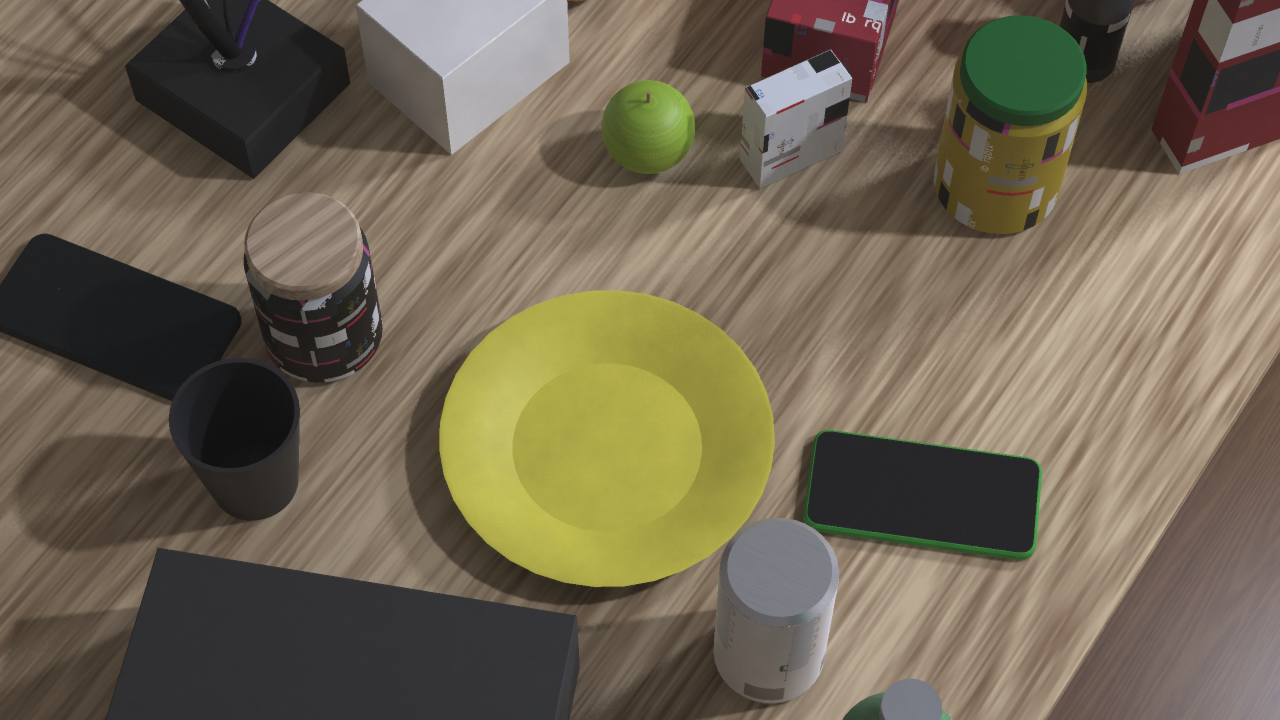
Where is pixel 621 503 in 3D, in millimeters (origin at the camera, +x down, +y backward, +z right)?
(88, -1449, -11)

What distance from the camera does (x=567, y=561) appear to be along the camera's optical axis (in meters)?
1.417

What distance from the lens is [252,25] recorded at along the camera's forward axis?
1.582 m

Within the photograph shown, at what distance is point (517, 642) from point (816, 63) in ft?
1.445

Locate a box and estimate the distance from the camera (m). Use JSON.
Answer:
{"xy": [795, 118], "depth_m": 1.518}

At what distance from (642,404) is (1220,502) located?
100.8 centimetres

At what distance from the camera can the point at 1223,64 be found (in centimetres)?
147.2

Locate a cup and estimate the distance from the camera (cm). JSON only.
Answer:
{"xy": [240, 433], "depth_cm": 145.7}

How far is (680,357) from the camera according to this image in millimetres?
1493

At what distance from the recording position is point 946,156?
1.517m

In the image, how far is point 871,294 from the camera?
1.528 metres

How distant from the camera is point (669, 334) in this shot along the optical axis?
149.7 cm

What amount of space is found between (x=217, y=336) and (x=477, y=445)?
187mm

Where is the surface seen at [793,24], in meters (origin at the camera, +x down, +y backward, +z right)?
(-0.222, -1.555, 0.101)

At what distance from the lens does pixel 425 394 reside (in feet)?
4.892

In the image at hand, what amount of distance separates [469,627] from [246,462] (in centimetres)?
21.9

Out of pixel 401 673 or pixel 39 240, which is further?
pixel 39 240

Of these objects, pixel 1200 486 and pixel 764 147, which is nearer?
pixel 764 147
